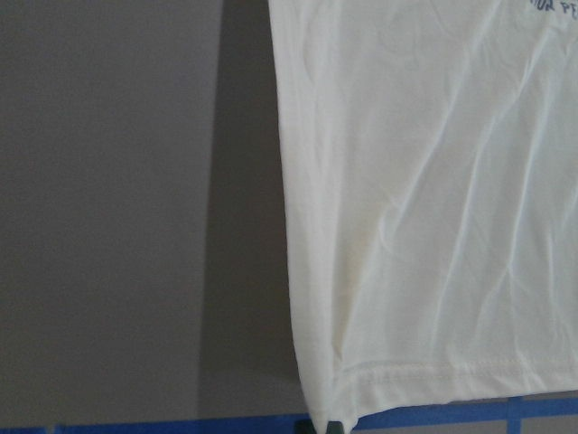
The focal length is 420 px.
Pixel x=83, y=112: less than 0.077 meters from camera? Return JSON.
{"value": false}
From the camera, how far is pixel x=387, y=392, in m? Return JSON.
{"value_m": 0.213}
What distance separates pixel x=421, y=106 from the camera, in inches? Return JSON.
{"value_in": 8.8}
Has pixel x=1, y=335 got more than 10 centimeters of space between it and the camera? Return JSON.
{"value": true}
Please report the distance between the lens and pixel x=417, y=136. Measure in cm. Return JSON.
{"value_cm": 22.2}
